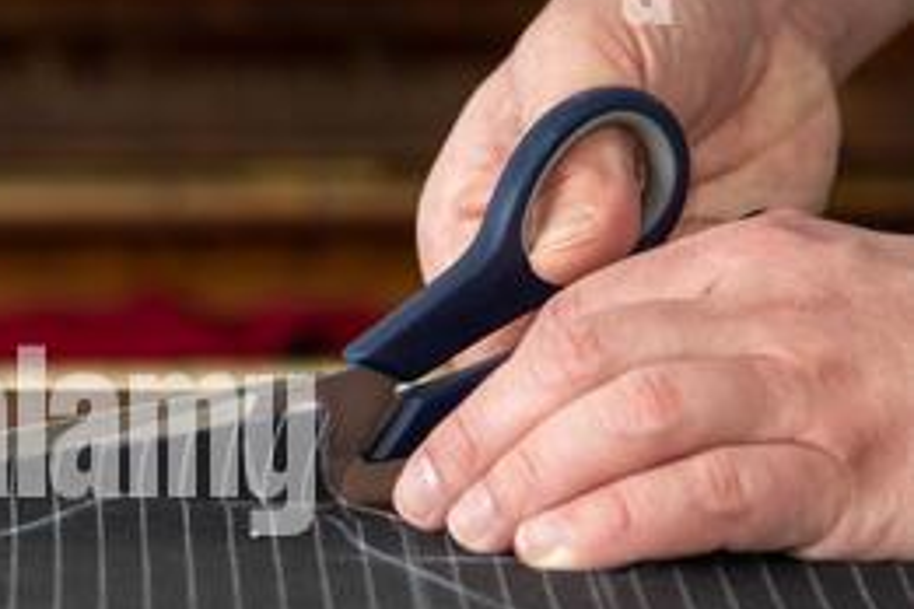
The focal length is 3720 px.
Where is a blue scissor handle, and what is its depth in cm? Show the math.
Location: (502, 236)
Opposite edges: (379, 372), (663, 106)
Apparent size = √((663 − 379)² + (372 − 106)²) = 389 px
Actual size ≈ 9.1 cm
Depth = focal length × actual size / apparent size = 3720 × 9.1 / 389 = 87.0 cm
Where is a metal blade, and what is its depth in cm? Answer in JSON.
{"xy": [337, 439], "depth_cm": 86.2}
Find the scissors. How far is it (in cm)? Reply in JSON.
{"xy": [425, 320], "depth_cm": 85.9}
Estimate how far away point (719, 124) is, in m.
0.98
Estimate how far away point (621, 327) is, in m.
0.85
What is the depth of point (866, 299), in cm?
86.3
